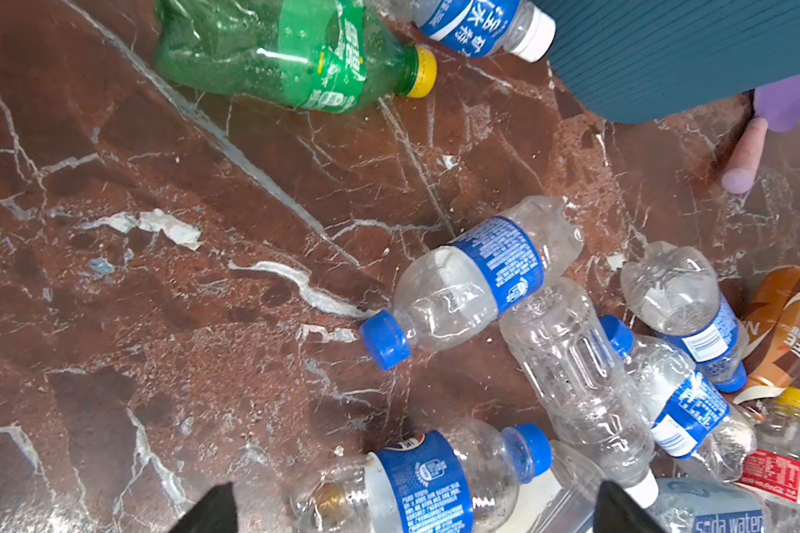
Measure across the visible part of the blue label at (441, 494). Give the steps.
True size ~ 4.0 cm
Endpoints: (397, 505), (468, 488)
Size in pixels = sqrt((468 - 397)**2 + (505 - 488)**2) = 73 px
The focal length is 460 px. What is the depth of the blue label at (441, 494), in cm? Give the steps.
Depth = focal length * true size / size in pixels = 460 * 4.0 / 73 = 25.2 cm
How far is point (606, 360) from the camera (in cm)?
29.2
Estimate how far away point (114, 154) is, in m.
0.242
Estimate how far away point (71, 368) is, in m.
0.226
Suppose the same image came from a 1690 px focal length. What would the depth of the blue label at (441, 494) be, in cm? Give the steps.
Depth = focal length * true size / size in pixels = 1690 * 4.0 / 73 = 92.6 cm
